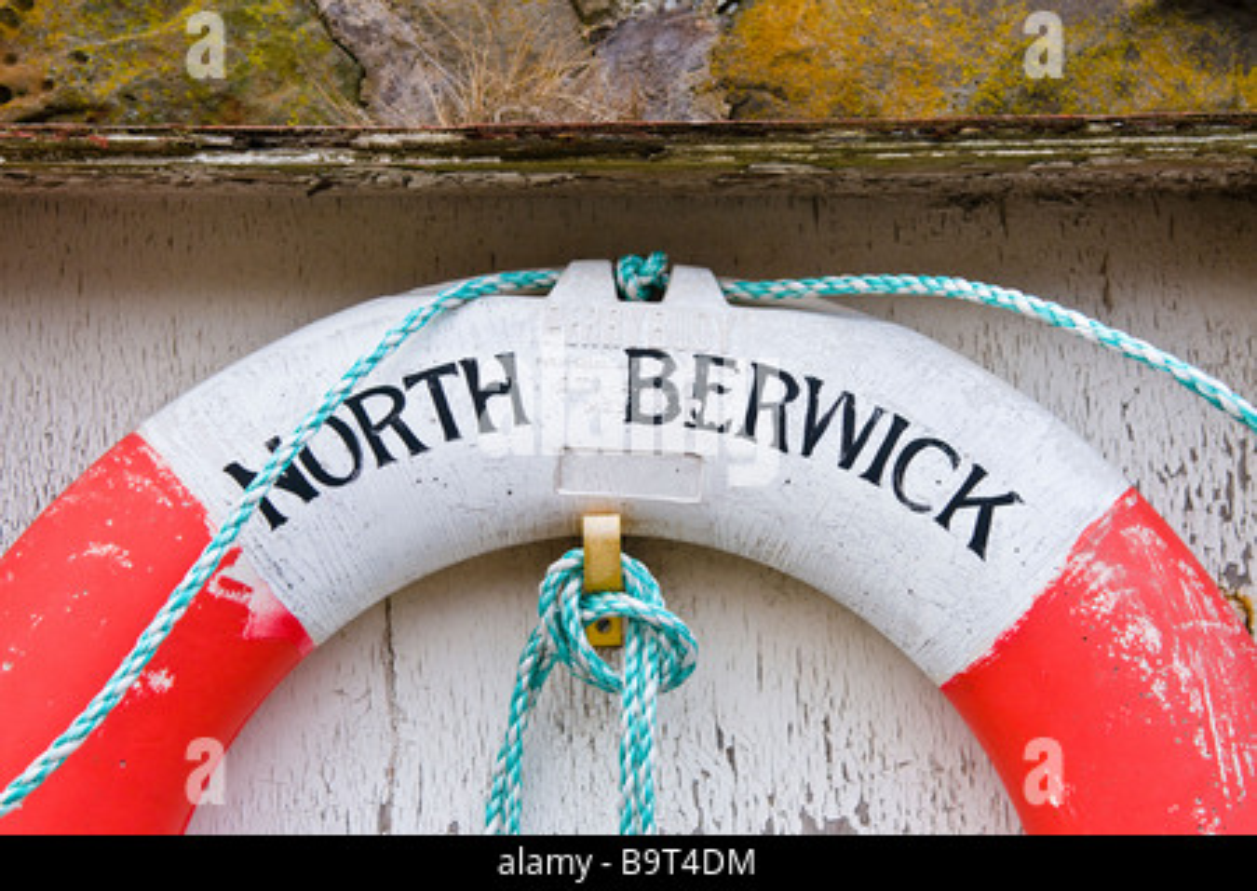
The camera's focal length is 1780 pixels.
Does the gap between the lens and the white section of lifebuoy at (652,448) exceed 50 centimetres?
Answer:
yes
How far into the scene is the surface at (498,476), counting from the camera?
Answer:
around 89.7 centimetres
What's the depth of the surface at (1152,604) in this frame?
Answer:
around 87.5 centimetres
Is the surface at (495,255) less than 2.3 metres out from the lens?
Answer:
yes
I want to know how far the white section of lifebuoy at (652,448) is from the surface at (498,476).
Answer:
around 7.9 centimetres
